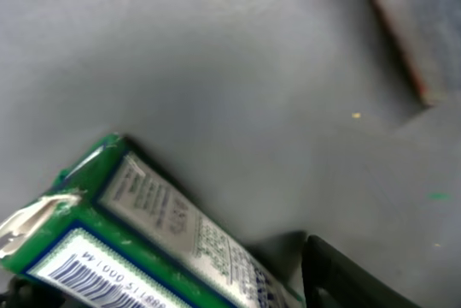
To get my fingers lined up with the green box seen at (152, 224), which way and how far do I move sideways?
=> 1.1 cm to the left
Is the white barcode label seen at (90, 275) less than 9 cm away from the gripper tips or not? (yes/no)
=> yes
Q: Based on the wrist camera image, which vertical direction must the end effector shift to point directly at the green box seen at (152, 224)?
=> up
